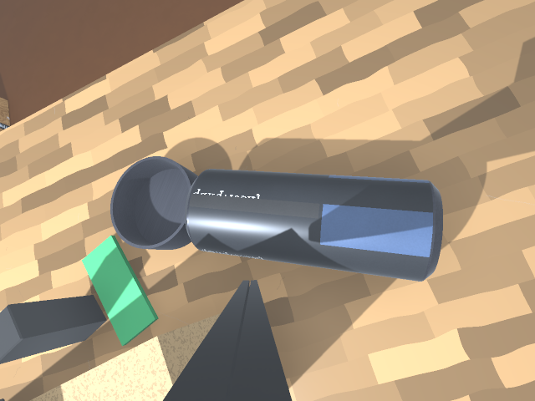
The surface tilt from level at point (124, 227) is 90 degrees.
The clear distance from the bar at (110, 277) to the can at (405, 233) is 6.8 cm.
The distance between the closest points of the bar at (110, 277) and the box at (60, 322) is 0.5 cm.
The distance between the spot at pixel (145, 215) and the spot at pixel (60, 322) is 8.7 cm.
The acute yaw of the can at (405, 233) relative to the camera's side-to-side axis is 8 degrees.
